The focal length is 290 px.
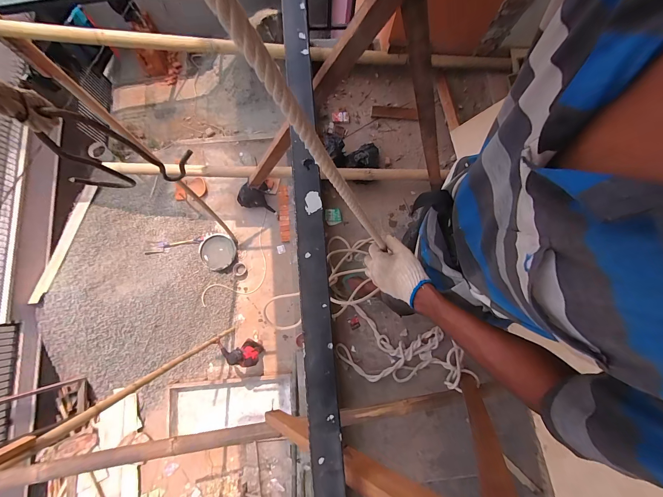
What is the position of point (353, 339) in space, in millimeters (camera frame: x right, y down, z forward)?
(109, 447, 1398)

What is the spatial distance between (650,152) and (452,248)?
1.024ft

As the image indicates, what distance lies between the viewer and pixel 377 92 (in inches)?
65.77

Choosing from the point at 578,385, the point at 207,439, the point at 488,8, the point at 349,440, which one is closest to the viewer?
the point at 578,385

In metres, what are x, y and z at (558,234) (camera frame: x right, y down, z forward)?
(0.175, -0.011, 0.220)

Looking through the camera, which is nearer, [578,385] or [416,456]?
[578,385]

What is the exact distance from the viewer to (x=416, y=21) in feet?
2.08

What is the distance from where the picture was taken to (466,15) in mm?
1415

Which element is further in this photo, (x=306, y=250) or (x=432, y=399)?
(x=432, y=399)

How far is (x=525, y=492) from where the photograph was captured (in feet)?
4.17

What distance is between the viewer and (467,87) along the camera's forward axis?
5.443 ft

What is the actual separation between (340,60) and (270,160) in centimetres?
59.2

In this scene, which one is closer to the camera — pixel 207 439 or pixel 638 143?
pixel 638 143

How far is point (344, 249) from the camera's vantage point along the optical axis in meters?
1.46

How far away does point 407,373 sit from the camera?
1352mm

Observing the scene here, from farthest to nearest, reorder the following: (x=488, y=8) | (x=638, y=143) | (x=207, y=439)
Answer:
1. (x=488, y=8)
2. (x=207, y=439)
3. (x=638, y=143)

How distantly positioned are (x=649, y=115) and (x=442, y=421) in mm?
1500

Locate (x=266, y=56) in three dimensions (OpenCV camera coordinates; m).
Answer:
(-0.037, -0.109, 0.163)

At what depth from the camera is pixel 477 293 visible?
16.94 inches

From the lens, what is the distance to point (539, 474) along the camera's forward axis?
125.5 cm

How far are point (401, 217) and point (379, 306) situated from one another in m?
0.48

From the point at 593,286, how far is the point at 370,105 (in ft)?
5.55

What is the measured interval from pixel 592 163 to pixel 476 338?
0.30m
